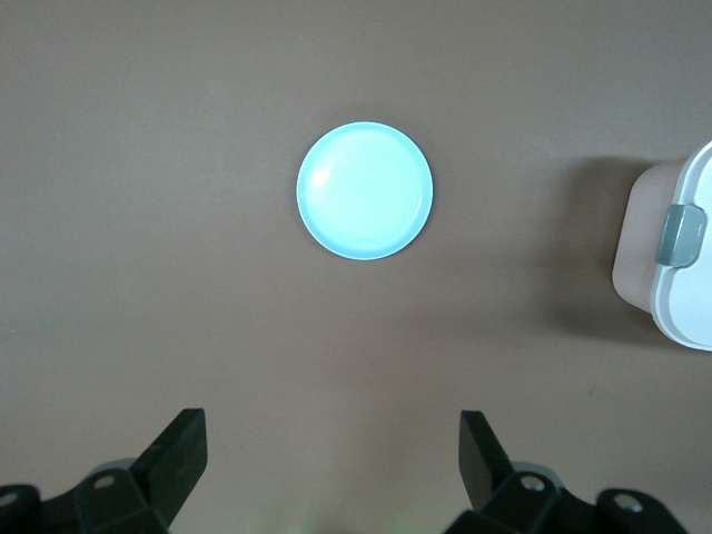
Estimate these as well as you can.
Query: Report the depth value at pixel column 315, row 145. No need to be exact. Spell it out.
Result: sixty centimetres
Query: Checking: how far is pixel column 602, row 247 from my camera right now? No need to be exact. Spell it out.
Result: sixty-one centimetres
Query: How far away does pixel column 604, row 382 sit from the point where this was shot? No need to be exact. Spell it out.
Result: sixty-four centimetres
Query: What's the range from the camera to pixel column 46, row 368? No need to be exact. Spell it out.
Result: sixty-six centimetres
Query: Estimate how far from the lens pixel column 354, row 170 is. No need to be exact. Spell it out.
Result: fifty-nine centimetres
